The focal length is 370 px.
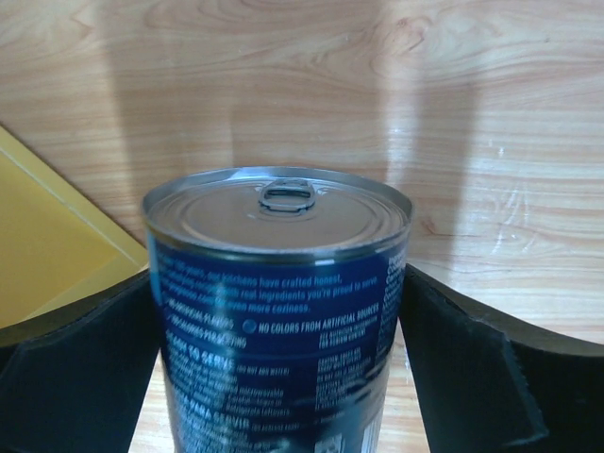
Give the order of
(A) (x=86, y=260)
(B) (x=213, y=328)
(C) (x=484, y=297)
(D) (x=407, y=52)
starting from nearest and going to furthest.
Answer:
(B) (x=213, y=328), (D) (x=407, y=52), (C) (x=484, y=297), (A) (x=86, y=260)

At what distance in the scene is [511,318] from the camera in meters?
0.090

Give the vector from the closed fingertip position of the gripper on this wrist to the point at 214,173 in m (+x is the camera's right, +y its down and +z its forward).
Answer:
(-0.032, -0.043, 0.017)

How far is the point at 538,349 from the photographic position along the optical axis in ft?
0.207

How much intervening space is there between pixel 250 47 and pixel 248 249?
9.9 cm

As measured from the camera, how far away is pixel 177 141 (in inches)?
6.46

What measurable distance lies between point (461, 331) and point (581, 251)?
0.327ft

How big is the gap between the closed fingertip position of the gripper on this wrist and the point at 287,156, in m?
0.049

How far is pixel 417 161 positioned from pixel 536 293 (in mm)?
79

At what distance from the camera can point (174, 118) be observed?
6.33 inches

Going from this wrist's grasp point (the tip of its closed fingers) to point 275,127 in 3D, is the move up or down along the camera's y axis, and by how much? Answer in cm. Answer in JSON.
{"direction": "up", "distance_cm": 6.0}

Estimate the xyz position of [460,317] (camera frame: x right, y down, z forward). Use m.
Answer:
(0.039, 0.023, 0.090)

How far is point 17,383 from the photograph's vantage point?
6.8 centimetres

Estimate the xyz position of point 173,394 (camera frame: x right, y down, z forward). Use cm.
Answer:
(-3.9, 5.3, 11.3)

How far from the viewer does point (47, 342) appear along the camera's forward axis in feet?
0.251

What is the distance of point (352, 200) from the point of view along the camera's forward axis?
5.61 inches

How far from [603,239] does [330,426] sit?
132 millimetres

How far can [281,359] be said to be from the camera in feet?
0.301

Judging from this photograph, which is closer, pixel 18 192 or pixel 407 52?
pixel 407 52

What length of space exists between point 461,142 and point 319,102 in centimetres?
5.8

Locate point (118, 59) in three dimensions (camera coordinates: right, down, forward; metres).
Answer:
(-0.078, -0.071, 0.156)

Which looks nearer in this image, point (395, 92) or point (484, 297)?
point (395, 92)

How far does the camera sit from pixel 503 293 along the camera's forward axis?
162 mm

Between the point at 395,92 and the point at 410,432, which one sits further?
the point at 410,432

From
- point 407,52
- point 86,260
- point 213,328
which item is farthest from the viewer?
point 86,260

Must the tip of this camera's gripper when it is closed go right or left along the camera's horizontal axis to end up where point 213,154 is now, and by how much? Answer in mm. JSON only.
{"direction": "left", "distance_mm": 32}

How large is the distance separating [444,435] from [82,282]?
0.179 metres
